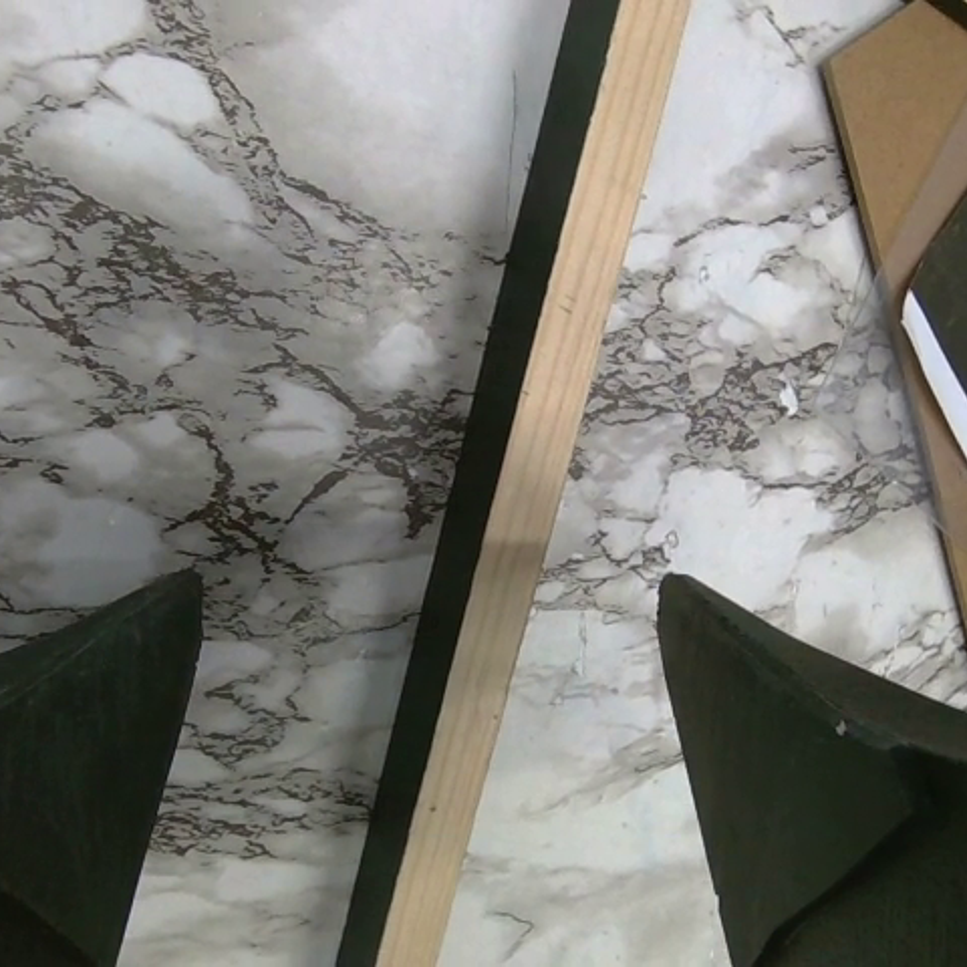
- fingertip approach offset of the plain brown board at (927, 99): 0.127 m
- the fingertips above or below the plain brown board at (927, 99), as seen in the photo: below
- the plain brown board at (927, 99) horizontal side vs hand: right
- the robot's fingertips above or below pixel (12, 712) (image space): above
